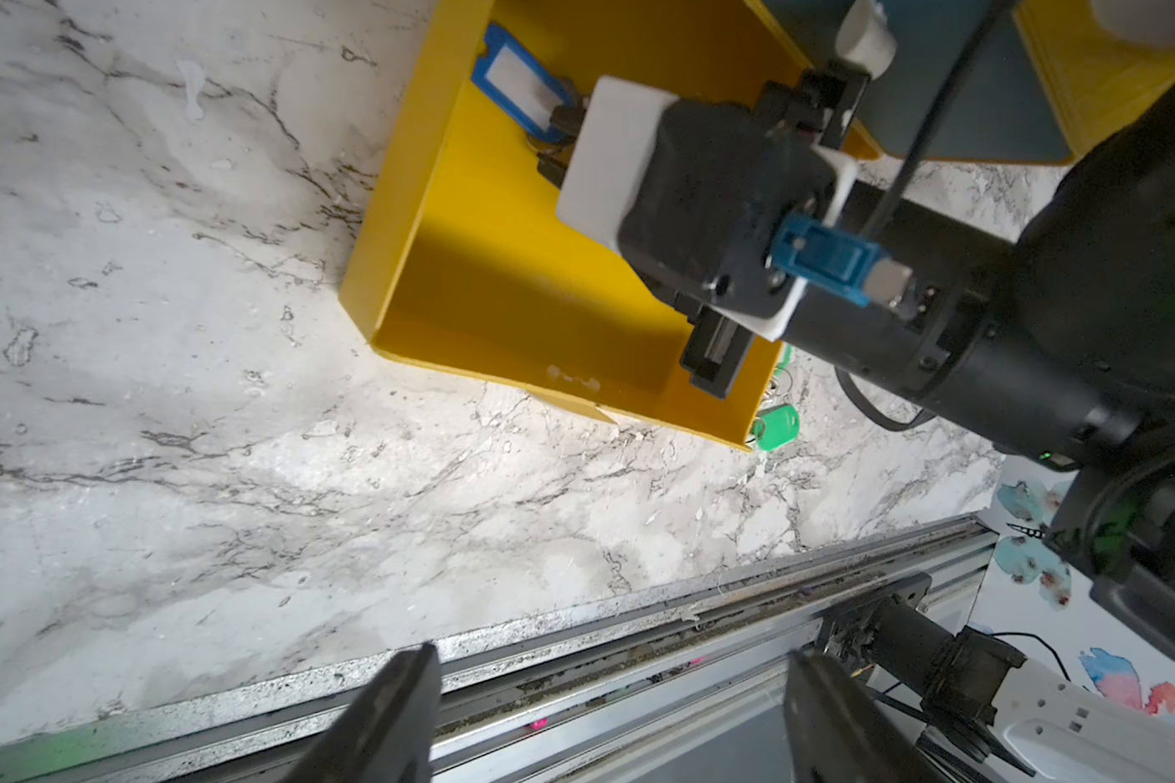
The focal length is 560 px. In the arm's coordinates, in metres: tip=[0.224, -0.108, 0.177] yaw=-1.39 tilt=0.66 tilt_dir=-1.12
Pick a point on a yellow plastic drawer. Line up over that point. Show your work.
Yellow plastic drawer: at (476, 291)
Going straight down, the gripper lands at: (359, 383)
Error right in the picture ≈ 0.049 m
Error up in the picture ≈ 0.030 m
Picture right, in the arm's axes = (cos(yaw), sin(yaw)) = (cos(-1.39), sin(-1.39)) = (0.180, -0.984)
Picture up, in the arm's axes = (-sin(yaw), cos(yaw)) = (0.984, 0.180)
Move = error right × picture right + error up × picture up = 0.049 × (0.180, -0.984) + 0.030 × (0.984, 0.180) = (0.038, -0.043) m
Goal = tip + move = (0.224, -0.108) + (0.038, -0.043) = (0.262, -0.151) m
Length of the move = √(0.038² + (-0.043)²) = 0.057 m
Lined up to begin with (within 0.02 m)? 0.057 ≥ 0.02, so no
